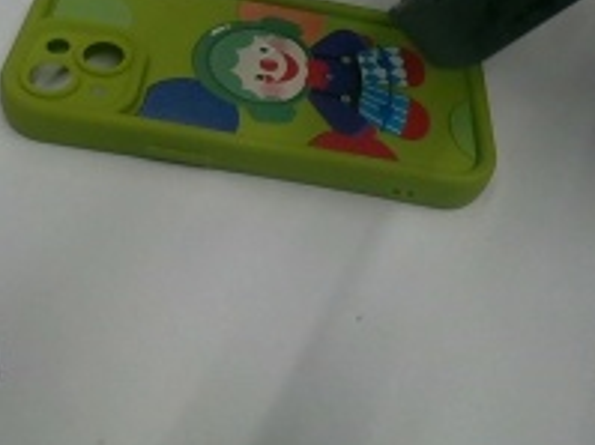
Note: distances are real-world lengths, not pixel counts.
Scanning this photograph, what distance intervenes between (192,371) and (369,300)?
0.05 metres

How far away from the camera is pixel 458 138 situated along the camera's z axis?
0.21 metres

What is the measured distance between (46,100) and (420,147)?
0.11 meters

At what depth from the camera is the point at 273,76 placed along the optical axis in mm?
207

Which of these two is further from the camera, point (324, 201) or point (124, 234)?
point (324, 201)

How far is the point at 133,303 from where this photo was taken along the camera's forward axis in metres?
0.17

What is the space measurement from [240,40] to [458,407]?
0.430ft

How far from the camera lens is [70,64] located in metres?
0.19

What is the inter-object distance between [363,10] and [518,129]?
0.07 metres

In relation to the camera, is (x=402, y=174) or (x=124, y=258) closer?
(x=124, y=258)

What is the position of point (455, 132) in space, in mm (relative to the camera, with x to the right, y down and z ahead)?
(50, -28, 210)

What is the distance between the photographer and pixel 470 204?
0.684 ft

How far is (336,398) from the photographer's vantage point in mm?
163

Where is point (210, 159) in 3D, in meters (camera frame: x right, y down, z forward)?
(-0.026, -0.019, 0.191)

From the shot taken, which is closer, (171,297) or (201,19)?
(171,297)

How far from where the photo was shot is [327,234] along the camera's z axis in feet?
0.62

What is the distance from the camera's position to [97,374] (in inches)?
5.99
